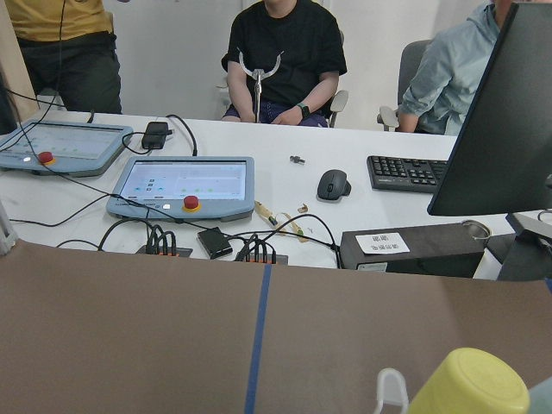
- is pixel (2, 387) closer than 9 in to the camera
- No.
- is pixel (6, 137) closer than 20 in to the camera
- No.
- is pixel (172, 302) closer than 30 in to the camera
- Yes.
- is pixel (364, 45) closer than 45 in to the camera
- No.
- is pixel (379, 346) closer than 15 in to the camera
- No.
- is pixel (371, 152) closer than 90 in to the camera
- Yes.
